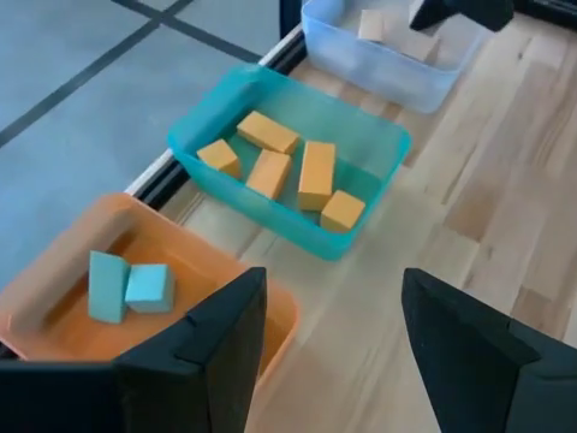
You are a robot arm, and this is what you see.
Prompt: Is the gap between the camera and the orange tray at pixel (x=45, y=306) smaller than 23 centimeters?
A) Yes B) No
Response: B)

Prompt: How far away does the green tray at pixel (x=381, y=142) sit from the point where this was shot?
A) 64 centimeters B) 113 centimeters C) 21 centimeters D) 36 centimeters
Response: D)

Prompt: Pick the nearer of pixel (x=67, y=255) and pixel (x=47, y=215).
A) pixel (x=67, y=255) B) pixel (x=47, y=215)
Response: A)

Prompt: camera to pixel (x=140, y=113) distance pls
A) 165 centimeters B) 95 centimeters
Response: A)

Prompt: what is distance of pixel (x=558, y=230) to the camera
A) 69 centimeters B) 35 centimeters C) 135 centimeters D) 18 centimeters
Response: B)

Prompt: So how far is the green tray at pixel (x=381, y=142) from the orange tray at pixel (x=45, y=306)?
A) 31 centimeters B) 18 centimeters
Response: A)

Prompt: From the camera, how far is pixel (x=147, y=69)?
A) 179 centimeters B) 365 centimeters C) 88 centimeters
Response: A)

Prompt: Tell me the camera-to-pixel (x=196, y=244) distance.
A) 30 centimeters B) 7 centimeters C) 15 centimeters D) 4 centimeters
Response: A)

